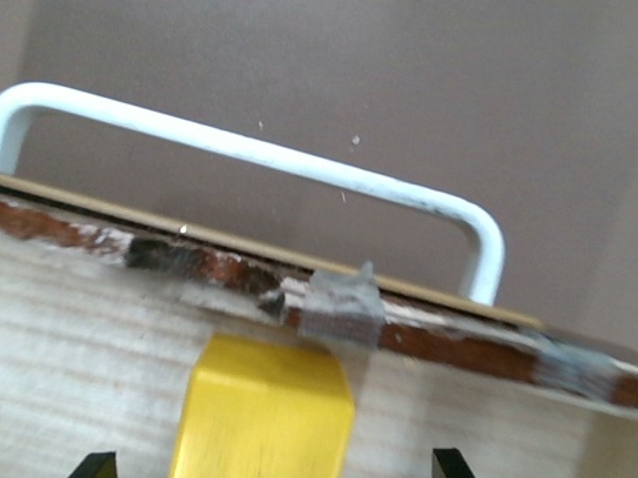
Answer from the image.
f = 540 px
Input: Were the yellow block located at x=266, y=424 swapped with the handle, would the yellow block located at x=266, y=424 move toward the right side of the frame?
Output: No
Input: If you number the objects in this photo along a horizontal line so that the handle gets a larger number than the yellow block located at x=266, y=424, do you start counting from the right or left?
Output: Right
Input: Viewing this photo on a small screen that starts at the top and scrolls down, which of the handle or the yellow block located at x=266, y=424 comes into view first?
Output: The handle
